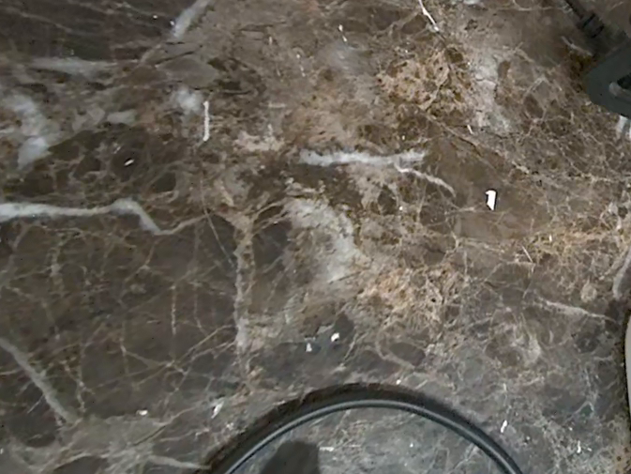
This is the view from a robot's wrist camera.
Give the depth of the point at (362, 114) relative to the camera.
9.2 inches

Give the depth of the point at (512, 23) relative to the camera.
9.9 inches

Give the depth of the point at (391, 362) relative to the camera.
9.1 inches

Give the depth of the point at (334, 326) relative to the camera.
9.0 inches

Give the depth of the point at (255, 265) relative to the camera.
8.7 inches

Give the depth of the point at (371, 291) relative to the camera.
9.1 inches

